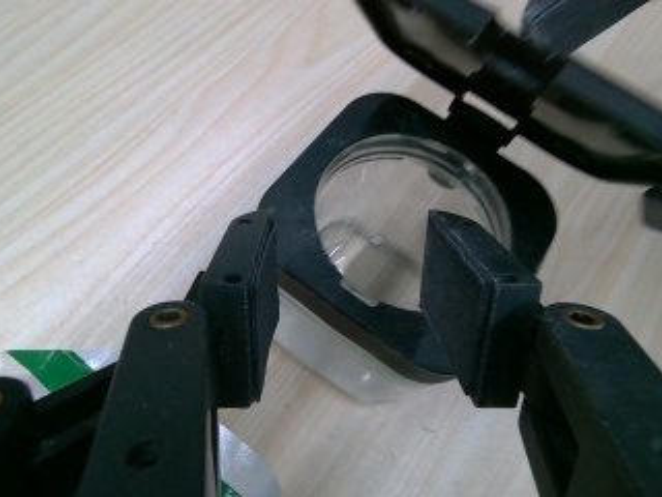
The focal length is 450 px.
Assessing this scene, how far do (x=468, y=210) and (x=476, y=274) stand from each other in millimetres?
75

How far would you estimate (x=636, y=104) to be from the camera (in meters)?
0.10

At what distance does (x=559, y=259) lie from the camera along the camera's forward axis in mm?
229

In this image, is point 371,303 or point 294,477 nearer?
point 371,303

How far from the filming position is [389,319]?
0.12m

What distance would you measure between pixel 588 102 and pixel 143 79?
214mm

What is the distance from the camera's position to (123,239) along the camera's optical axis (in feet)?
0.65

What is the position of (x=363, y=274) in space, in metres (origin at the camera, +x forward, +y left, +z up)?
(0.206, -0.015, -0.012)

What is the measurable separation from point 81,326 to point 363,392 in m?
0.12

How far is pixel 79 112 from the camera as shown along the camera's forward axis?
222 mm

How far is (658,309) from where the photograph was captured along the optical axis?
22.6 centimetres

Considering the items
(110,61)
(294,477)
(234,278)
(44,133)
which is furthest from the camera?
(110,61)

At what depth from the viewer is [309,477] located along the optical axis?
0.557 ft

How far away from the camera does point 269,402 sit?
17.8 centimetres

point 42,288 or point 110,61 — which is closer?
point 42,288

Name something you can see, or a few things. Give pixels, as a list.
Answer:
- clear lidded container (402, 220)

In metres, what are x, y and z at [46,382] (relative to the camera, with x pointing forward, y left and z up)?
(0.129, 0.083, -0.039)

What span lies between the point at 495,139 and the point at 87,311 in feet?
0.55
